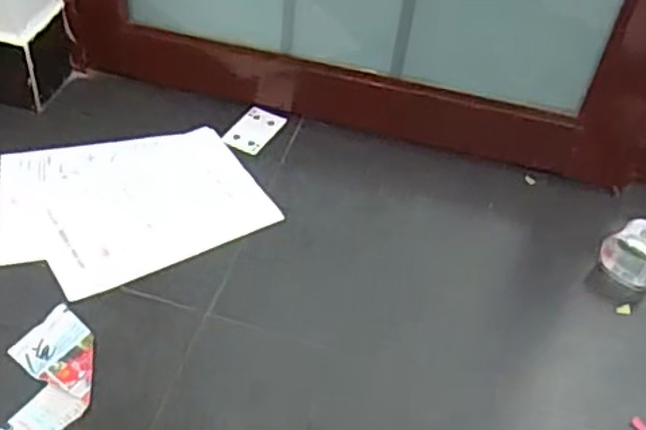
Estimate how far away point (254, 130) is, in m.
1.088
